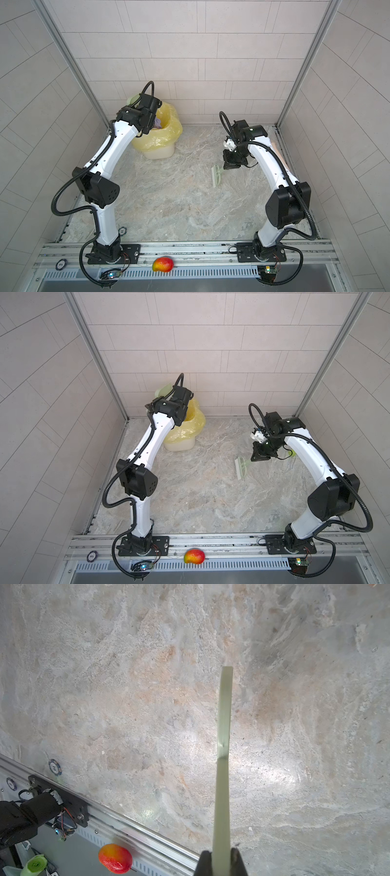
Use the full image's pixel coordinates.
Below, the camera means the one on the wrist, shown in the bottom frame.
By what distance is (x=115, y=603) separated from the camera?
1.023ft

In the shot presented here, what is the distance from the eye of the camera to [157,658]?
11.93 inches

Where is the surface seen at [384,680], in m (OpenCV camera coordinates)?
(0.185, -0.044, 0.185)

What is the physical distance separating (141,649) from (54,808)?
16.87 inches

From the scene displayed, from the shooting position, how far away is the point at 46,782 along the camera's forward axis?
0.545 m

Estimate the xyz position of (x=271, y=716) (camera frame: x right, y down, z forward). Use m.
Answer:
(0.094, -0.015, 0.245)

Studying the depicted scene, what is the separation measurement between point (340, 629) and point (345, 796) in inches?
6.82

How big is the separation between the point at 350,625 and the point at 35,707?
0.565 m

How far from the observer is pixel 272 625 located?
222 millimetres

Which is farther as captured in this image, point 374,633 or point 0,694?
point 0,694

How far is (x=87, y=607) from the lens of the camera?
1.111 ft

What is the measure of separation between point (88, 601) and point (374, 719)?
40.3 cm

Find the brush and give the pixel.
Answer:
[225, 739]

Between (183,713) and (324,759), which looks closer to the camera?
(324,759)

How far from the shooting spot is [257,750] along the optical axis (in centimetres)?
26.5

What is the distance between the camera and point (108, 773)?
1.401ft

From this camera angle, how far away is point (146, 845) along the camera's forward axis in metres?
0.430

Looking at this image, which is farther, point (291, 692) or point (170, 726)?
point (170, 726)
